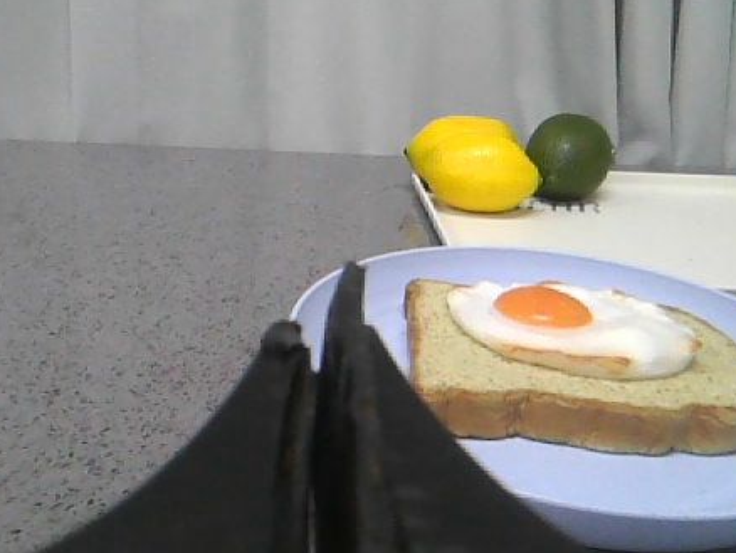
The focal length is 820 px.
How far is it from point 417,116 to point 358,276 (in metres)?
0.665

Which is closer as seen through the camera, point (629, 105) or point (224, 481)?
point (224, 481)

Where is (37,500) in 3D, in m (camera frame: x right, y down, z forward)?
(-0.110, 0.074, 0.280)

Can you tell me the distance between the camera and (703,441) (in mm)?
322

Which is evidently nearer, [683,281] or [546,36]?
[683,281]

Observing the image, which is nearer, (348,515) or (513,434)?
(348,515)

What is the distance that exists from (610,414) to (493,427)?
0.043 metres

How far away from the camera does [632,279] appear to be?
43.1cm

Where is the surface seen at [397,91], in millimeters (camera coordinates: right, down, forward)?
(28, -175, 771)

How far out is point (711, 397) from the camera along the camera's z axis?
1.068ft

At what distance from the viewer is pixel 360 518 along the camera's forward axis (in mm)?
75

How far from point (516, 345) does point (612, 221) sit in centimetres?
31.5

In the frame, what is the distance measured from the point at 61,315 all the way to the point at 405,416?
361 mm

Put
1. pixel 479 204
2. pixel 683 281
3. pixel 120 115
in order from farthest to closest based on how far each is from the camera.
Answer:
pixel 120 115 > pixel 479 204 > pixel 683 281

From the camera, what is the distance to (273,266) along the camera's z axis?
49.5 cm

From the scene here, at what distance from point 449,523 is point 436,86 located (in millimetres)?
735

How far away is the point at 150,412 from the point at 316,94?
48.7 centimetres

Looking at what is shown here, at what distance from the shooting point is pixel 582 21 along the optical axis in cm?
75.5

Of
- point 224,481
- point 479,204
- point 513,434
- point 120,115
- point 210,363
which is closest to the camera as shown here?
point 224,481

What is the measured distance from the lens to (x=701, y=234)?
0.603 metres

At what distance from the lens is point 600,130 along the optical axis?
648 mm

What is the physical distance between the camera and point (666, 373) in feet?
1.095

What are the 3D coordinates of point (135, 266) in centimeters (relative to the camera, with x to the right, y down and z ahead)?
(-13.7, -0.6, 48.0)
